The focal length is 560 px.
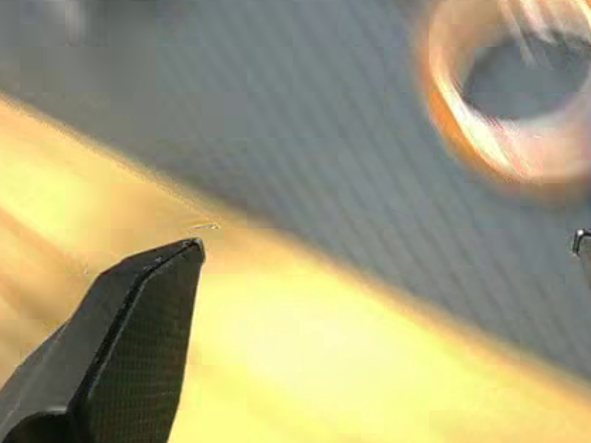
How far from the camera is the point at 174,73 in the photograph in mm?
395

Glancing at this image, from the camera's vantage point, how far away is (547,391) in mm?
337

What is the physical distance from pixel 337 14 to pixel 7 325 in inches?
11.26

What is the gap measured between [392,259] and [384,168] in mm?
67

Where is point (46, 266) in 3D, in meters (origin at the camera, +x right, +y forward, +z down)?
(-0.178, 0.413, 0.032)

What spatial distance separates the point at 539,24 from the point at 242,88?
19.1 cm

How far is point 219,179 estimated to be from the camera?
1.400ft

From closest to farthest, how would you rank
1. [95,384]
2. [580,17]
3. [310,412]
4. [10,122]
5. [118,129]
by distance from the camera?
[95,384], [580,17], [310,412], [118,129], [10,122]

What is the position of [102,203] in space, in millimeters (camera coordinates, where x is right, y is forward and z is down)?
(-154, 460, -14)

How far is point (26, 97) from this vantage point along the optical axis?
1.744 feet

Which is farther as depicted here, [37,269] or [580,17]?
[37,269]

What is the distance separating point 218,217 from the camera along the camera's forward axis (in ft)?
1.464

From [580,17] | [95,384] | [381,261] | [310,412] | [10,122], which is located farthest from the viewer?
[10,122]

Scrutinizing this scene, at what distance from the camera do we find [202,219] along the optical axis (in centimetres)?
44.5

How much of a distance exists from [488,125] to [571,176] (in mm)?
48

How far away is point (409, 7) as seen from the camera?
27.0cm

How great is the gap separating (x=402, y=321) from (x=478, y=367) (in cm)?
5.6

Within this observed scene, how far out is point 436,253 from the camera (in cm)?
34.4

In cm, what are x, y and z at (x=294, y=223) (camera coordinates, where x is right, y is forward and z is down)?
(0.0, 40.4, 0.1)

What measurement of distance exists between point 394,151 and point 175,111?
17.7 centimetres

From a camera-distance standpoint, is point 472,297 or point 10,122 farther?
point 10,122

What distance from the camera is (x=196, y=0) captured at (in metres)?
0.347

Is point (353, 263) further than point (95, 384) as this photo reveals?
Yes
